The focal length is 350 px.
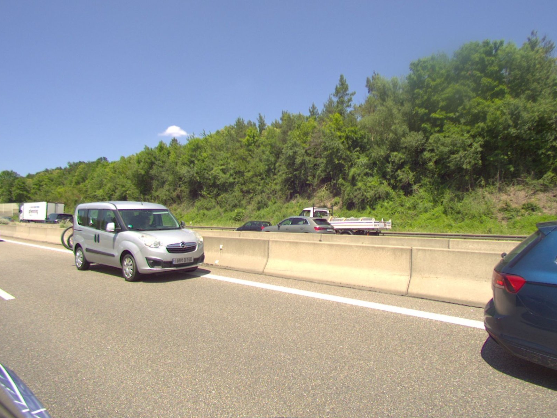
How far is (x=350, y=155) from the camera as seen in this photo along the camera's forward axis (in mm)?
39720

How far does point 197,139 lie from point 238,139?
1471cm

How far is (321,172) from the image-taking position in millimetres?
44024

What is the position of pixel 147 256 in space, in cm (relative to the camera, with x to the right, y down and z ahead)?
(-281, 100, 752)

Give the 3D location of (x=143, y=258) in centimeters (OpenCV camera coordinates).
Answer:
(-292, 104, 758)

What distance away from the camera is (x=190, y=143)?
6268 cm

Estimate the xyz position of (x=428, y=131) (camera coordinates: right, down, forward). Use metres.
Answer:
(15.00, -7.51, 34.41)

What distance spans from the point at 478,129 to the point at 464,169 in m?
3.63

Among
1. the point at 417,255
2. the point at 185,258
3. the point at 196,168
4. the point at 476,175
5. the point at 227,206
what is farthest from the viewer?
the point at 196,168

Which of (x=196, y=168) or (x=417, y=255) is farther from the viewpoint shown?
(x=196, y=168)

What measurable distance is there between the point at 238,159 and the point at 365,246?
4697cm

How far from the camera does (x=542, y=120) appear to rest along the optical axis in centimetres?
2938

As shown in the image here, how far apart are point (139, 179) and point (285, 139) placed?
128ft

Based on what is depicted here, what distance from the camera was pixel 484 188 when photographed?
32.0m

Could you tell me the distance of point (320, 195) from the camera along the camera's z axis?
131ft

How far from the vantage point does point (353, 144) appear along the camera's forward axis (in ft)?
136

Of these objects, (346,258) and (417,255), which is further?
(346,258)

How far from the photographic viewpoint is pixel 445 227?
93.7ft

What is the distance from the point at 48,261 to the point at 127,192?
2619 inches

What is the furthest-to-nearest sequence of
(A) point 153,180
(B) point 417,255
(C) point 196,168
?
(A) point 153,180 → (C) point 196,168 → (B) point 417,255

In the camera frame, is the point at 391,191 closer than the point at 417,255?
No

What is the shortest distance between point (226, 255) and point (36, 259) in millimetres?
8081

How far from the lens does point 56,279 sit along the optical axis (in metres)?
8.31
